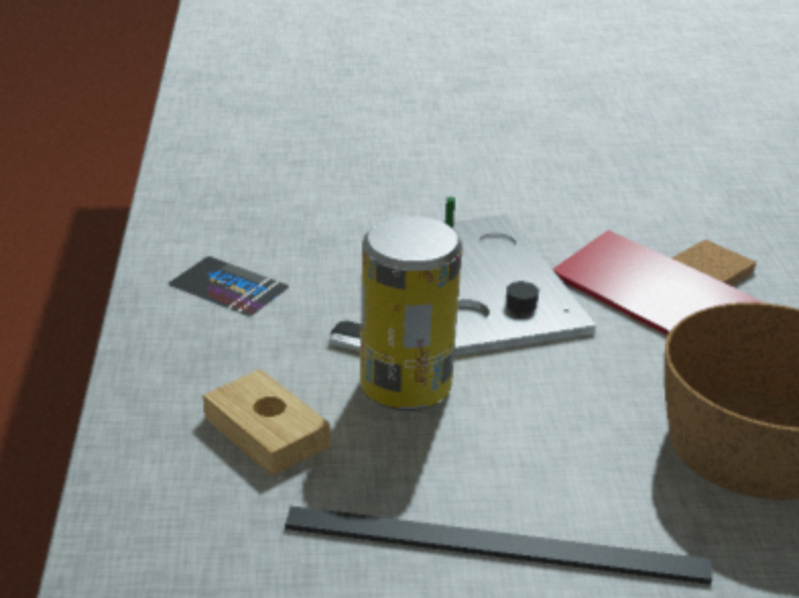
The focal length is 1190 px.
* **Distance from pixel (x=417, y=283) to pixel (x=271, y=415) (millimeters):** 143
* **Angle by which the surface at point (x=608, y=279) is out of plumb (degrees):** 81
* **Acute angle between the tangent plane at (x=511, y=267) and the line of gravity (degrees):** 90
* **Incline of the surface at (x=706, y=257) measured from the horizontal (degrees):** 0
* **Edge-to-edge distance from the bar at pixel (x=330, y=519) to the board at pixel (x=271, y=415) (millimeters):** 35
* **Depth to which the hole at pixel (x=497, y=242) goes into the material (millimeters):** 3
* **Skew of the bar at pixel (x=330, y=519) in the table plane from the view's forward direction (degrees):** 84
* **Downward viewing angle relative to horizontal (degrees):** 33
